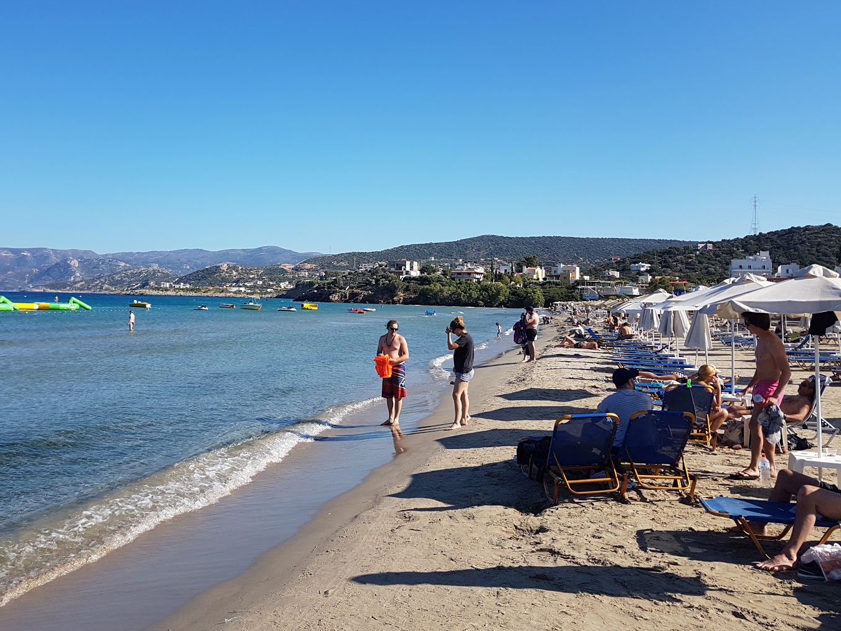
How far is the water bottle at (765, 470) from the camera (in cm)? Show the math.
Opposite edges: (763, 455), (765, 483)
Real size ≈ 24.0 cm
Size in the image = √((765 - 763)² + (483 - 455)²) = 28 px
Focal length ≈ 670 px
Depth = focal length · real size / size in the image = 670 · 24.0 / 28 = 574.3 cm
